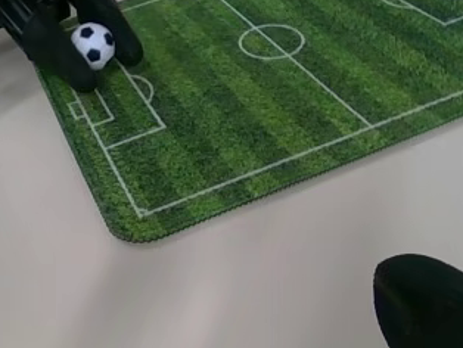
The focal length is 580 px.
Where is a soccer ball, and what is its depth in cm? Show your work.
Position in the image: (92, 37)
Endpoints: (81, 25), (108, 60)
Size in pixels = sqrt((108 - 81)^2 + (60 - 25)^2) = 44 px
Physical size: about 2.2 cm
Distance = focal length * physical size / size in pixels = 580 * 2.2 / 44 = 29.0 cm
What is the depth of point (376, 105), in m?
0.248
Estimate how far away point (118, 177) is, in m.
0.245
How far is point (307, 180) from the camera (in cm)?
22.5
